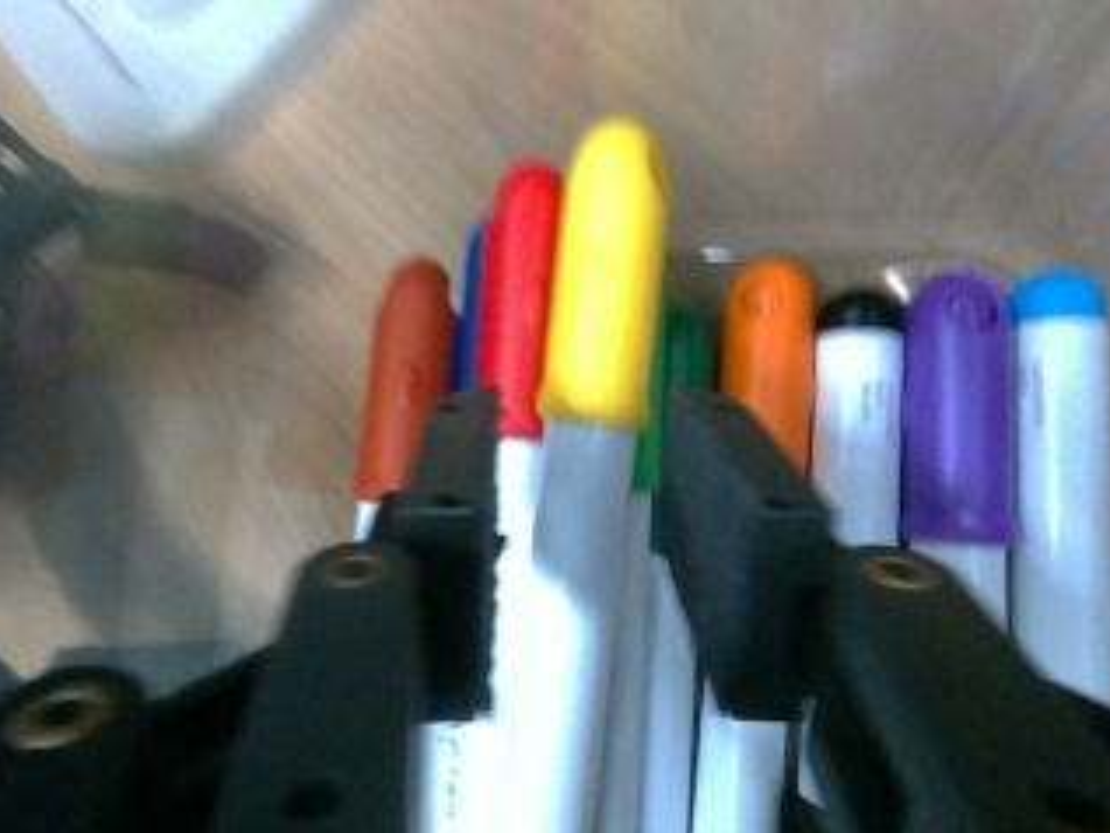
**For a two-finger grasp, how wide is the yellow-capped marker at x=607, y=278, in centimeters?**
1.7 cm

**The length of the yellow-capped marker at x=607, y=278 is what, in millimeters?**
49 mm

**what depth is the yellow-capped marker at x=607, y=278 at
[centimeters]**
11.4 cm

